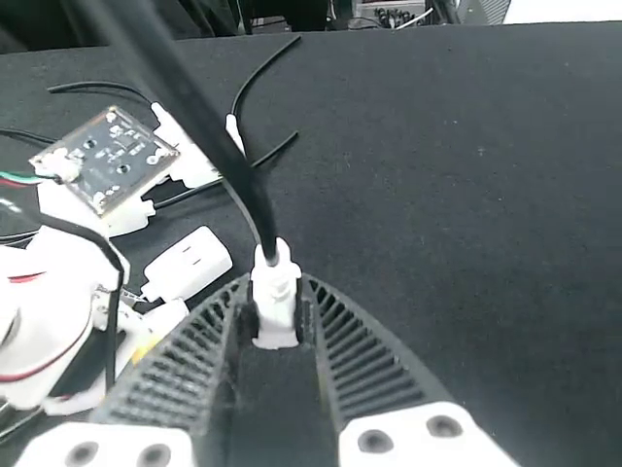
Query: Looking at this photo, what's the depth of the corded plug at pixel 274,316 in inches? Tell me briefly.
Result: 4.9 inches, roughly.
Query: Please determine how far apart the surface at 283,277 and the corded plug at pixel 274,316 are. Use inches. Tell me briefly.
Result: Roughly 0.5 inches in a straight line.
Query: quick check: the surface at 357,148 or the surface at 468,41 closer to cam? Tell me briefly.
Result: The surface at 357,148.
